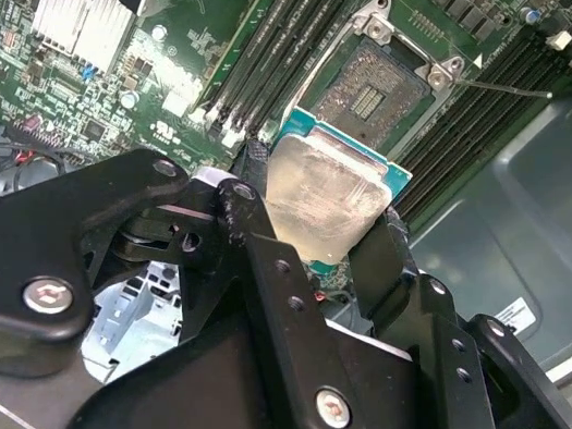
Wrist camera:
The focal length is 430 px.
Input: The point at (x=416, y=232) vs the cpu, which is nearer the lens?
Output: the cpu
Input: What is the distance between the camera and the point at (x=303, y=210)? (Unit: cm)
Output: approximately 14.6 centimetres
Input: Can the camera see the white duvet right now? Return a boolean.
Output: false
